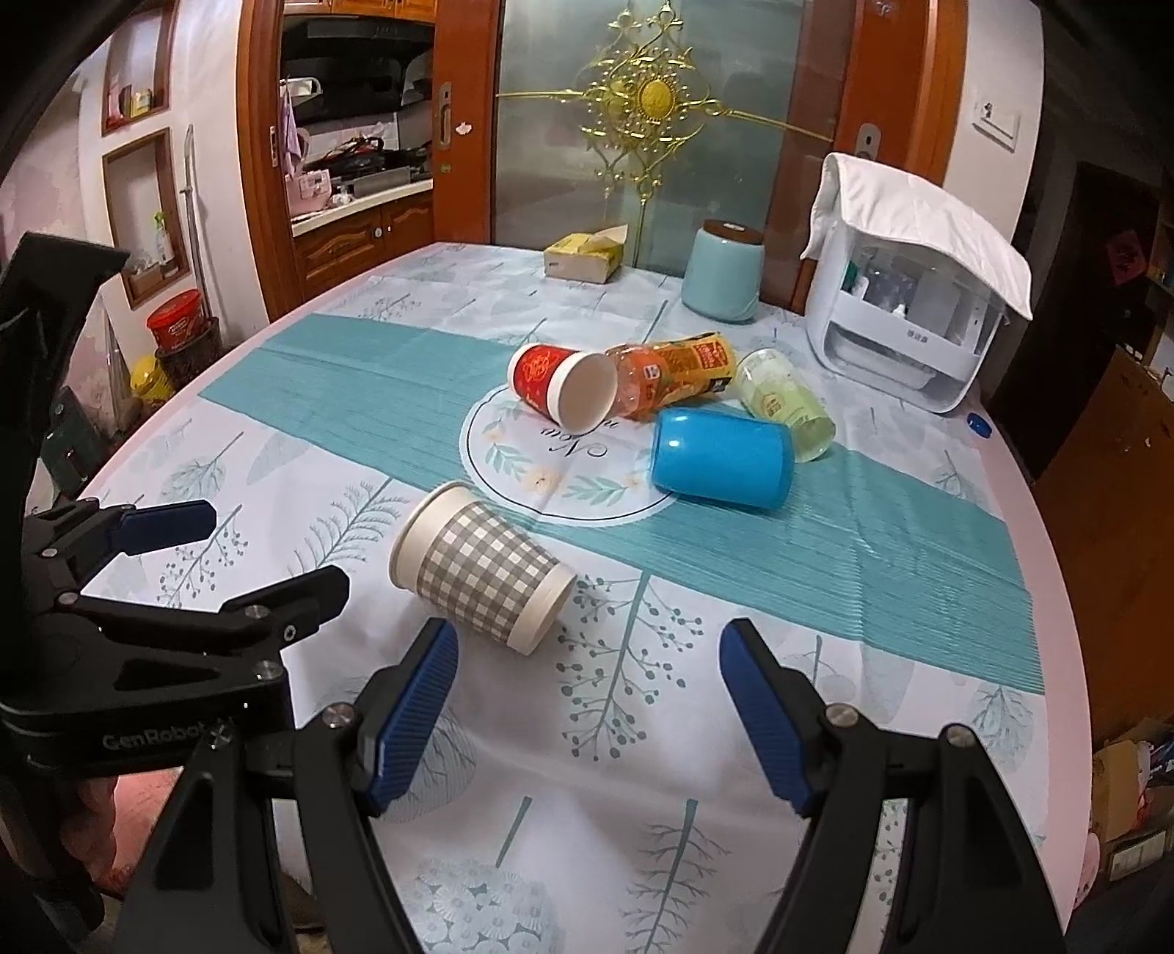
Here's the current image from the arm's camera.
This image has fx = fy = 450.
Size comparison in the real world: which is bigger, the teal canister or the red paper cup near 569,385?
the teal canister
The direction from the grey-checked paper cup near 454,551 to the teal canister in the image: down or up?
up
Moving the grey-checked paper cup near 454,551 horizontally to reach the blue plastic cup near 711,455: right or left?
right
